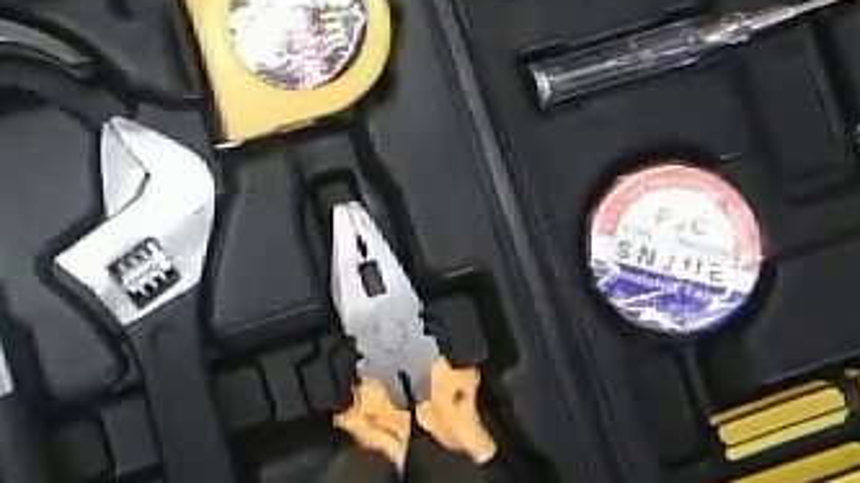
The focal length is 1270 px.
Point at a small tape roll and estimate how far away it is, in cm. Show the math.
Location: (675, 246)
Edges: (612, 187), (736, 312)
Span in the image = √((736 - 612)² + (312 - 187)²) = 176 px
Real span ≈ 5.1 cm
Depth = focal length · real span / span in the image = 1270 · 5.1 / 176 = 36.8 cm
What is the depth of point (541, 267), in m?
0.373
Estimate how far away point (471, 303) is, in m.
0.381
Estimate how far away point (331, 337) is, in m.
0.378
